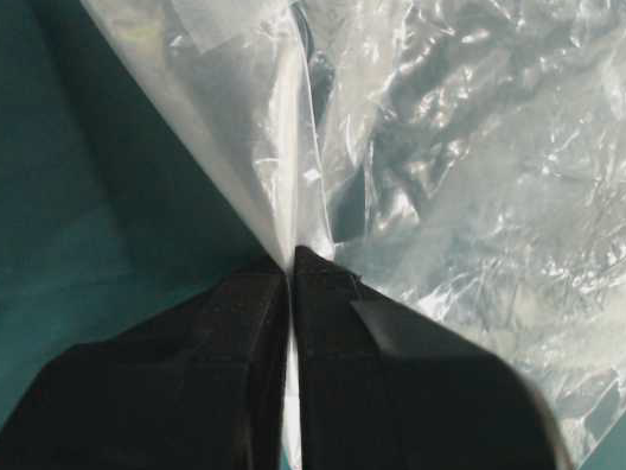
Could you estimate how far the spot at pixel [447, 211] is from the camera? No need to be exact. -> 0.18m
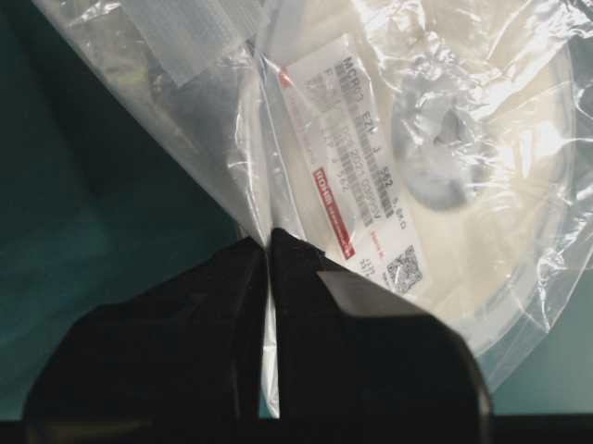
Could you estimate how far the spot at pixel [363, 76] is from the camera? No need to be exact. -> 0.18m
